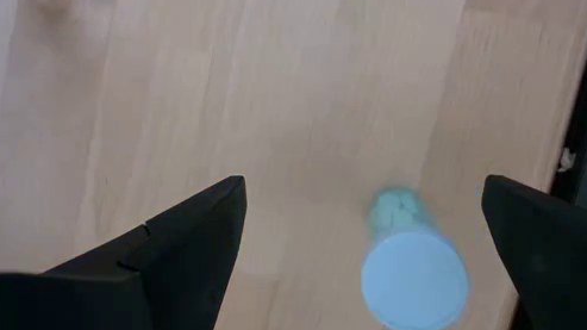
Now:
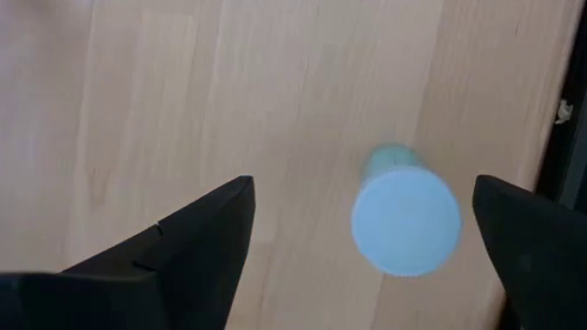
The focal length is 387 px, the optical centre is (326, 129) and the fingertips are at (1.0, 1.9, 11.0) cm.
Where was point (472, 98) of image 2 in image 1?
[477, 144]
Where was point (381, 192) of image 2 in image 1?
[390, 252]
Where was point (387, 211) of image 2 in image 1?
[396, 271]
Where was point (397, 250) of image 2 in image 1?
[405, 307]
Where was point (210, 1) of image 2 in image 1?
[224, 39]
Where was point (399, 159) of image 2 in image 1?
[405, 204]
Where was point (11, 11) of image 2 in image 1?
[28, 41]
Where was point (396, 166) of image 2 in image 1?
[402, 216]
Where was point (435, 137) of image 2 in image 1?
[440, 182]
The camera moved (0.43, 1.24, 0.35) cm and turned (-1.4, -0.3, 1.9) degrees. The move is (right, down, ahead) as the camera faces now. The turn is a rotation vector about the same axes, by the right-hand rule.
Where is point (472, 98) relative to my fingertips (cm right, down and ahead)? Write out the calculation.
In image 1: (477, 144)
Lens distortion: small
Without the rotation = (477, 144) rotated by (1.4, 0.3, -1.9) degrees = (480, 130)
Parallax in y = 130 - 98 = 32 px
Pixels from centre = 130 - 129 = 1 px
Depth = (focal length × move down - pixels from centre × move ahead) / parallax = (387 × 1.24 - 1 × 0.35) / 32 = (479.88 - 0.35) / 32 = 479.53 / 32 = 15.0 cm
Right of the camera = (x - centre x) × depth / focal length = (472 - 326) × 15.0 / 387 = 5.7 cm
Down from the camera = (y - centre y) × depth / focal length = (98 - 129) × 15.0 / 387 = -1.2 cm
From the fingertips = (right, down, depth) - fingertips = (5.7, -1.2, 15.0) - (1.0, 1.9, 11.0) = (4.7, -3.1, 4.0) cm
Between the fingers? no
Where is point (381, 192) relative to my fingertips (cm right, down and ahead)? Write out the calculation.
In image 1: (390, 252)
Lens distortion: small
Without the rotation = (390, 252) rotated by (1.4, 0.3, -1.9) degrees = (395, 240)
Parallax in y = 240 - 192 = 48 px
Pixels from centre = 240 - 129 = 111 px
Depth = (focal length × move down - pixels from centre × move ahead) / parallax = (387 × 1.24 - 111 × 0.35) / 48 = (479.88 - 38.85) / 48 = 441.03 / 48 = 9.2 cm
Right of the camera = (x - centre x) × depth / focal length = (381 - 326) × 9.2 / 387 = 1.3 cm
Down from the camera = (y - centre y) × depth / focal length = (192 - 129) × 9.2 / 387 = 1.5 cm
From the fingertips = (right, down, depth) - fingertips = (1.3, 1.5, 9.2) - (1.0, 1.9, 11.0) = (0.3, -0.4, -1.8) cm
Between the fingers? yes
